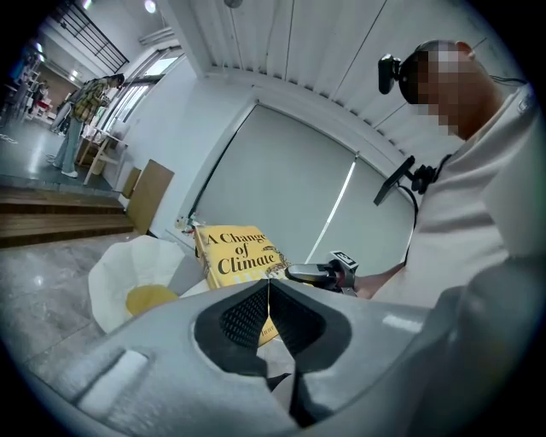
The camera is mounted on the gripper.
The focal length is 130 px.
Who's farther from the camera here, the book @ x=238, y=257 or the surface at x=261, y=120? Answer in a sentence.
Between the book @ x=238, y=257 and the surface at x=261, y=120, the one lying at greater depth is the surface at x=261, y=120.
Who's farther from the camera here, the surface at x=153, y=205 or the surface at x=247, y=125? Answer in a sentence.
Between the surface at x=153, y=205 and the surface at x=247, y=125, the one lying at greater depth is the surface at x=247, y=125.
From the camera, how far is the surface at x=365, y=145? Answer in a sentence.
In this image, the depth of the surface at x=365, y=145 is roughly 1.5m.
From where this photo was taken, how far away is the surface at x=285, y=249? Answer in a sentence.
The photo places the surface at x=285, y=249 at a depth of 1.7m.
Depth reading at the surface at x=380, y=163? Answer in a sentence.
The surface at x=380, y=163 lies at roughly 1.6m from the camera.
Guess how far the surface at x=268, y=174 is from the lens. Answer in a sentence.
The z-distance from the camera to the surface at x=268, y=174 is 1.7m.
